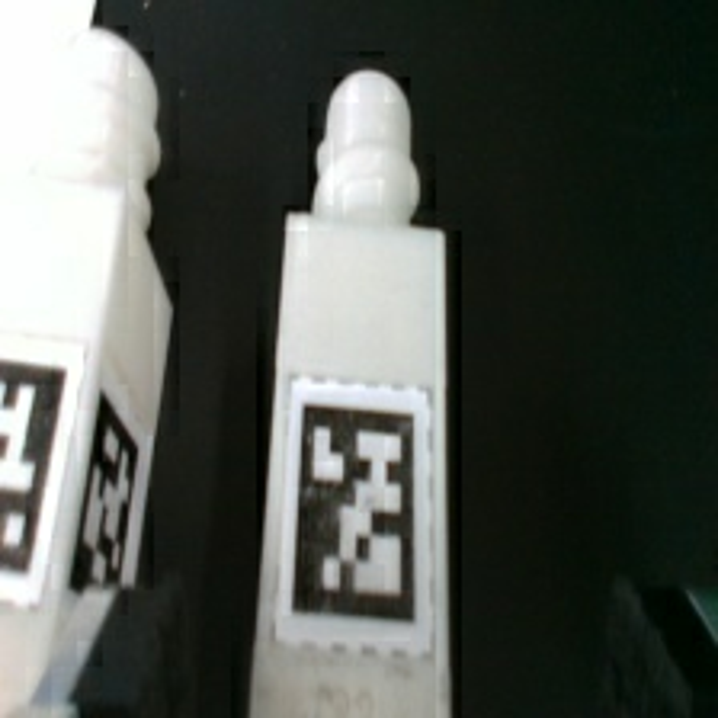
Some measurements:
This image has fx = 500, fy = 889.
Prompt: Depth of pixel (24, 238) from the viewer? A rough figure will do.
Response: 0.09 m

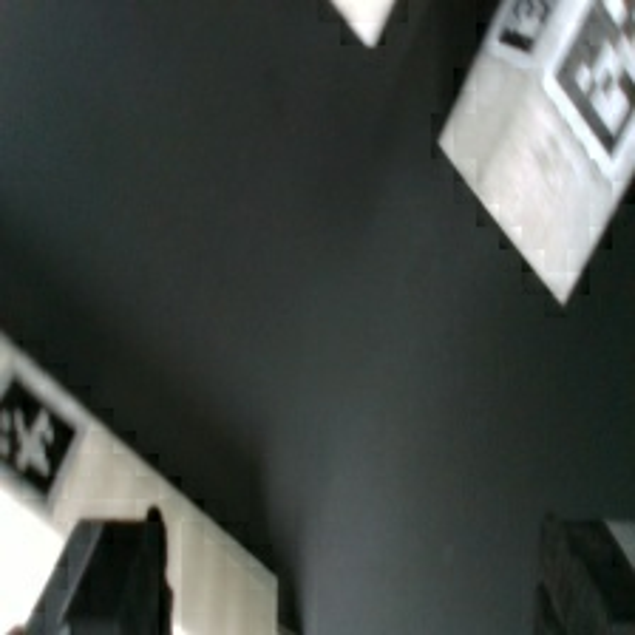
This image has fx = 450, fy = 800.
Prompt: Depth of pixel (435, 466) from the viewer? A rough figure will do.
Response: 0.16 m

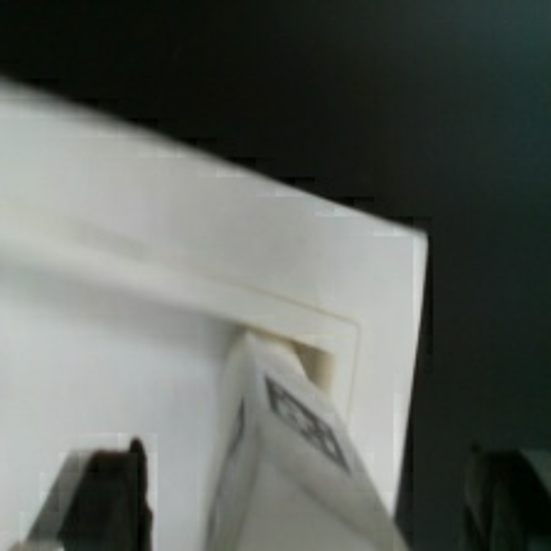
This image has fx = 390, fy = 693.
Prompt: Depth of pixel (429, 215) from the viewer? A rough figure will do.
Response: 0.15 m

